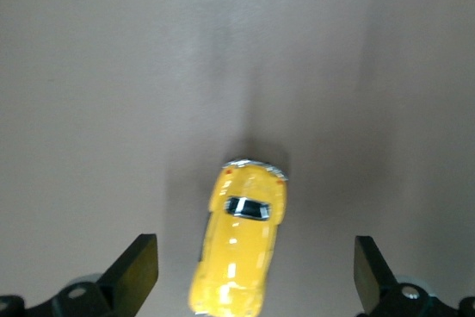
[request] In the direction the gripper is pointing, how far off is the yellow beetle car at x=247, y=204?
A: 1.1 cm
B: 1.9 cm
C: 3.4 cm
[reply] C
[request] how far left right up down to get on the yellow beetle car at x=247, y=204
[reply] left by 0.8 cm and up by 0.8 cm
